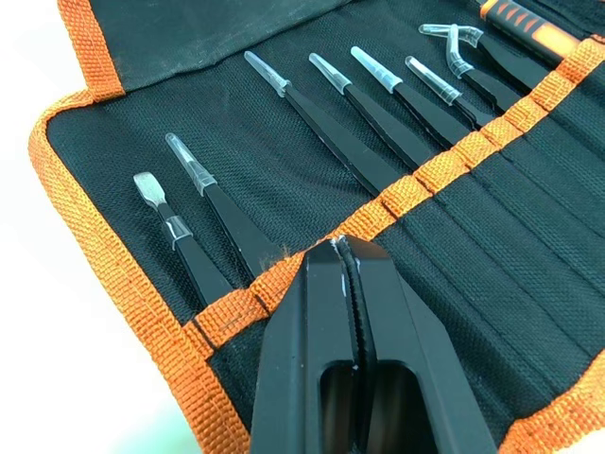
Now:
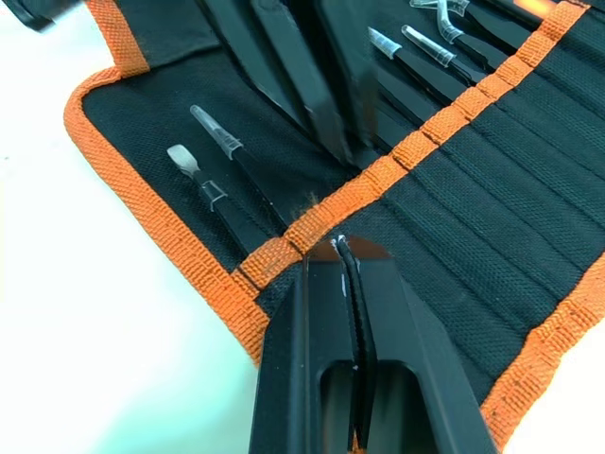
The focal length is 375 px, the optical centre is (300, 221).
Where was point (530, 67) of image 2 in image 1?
[545, 111]
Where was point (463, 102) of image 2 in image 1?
[464, 147]
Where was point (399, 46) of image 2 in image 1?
[400, 80]
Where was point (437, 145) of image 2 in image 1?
[431, 193]
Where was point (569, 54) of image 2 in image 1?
[590, 99]
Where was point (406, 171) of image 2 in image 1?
[395, 219]
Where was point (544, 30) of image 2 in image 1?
[563, 70]
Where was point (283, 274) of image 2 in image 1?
[243, 333]
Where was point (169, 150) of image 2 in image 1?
[135, 177]
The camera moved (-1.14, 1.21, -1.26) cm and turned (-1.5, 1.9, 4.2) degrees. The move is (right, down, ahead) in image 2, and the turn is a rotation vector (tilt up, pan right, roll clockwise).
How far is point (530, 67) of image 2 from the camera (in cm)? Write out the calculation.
Match in image 1: (545, 111)
Lens distortion: small
With the camera's turn undone = (545, 111) rotated by (1.5, -1.9, -4.2) degrees = (521, 86)
Disparity in y = 86 - 67 = 19 px
Pixels from centre = 86 - 221 = -135 px
Depth = (focal length · move down - pixels from centre · move ahead) / disparity = (375 · 1.21 - (-135) · (-1.26)) / 19 = (453.75 - 170.1) / 19 = 283.65 / 19 = 14.9 cm
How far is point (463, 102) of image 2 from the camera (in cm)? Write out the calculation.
Match in image 1: (464, 147)
Lens distortion: small
With the camera's turn undone = (464, 147) rotated by (1.5, -1.9, -4.2) degrees = (444, 127)
Disparity in y = 127 - 102 = 25 px
Pixels from centre = 127 - 221 = -94 px
Depth = (focal length · move down - pixels from centre · move ahead) / disparity = (375 · 1.21 - (-94) · (-1.26)) / 25 = (453.75 - 118.44) / 25 = 335.31 / 25 = 13.4 cm
